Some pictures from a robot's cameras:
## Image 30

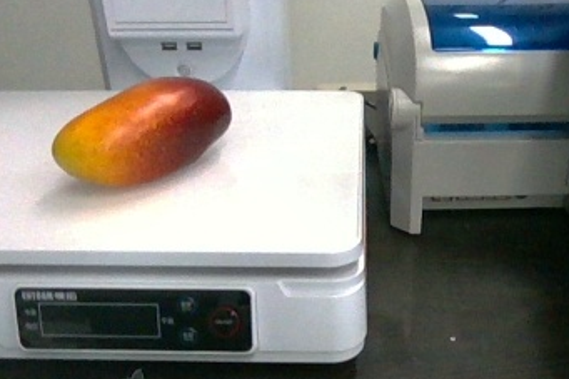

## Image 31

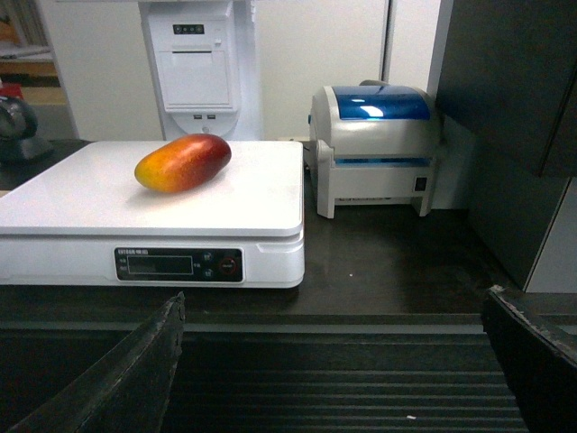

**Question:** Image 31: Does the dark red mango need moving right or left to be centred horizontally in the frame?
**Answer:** Right

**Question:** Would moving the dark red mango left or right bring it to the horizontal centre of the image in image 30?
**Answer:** Right

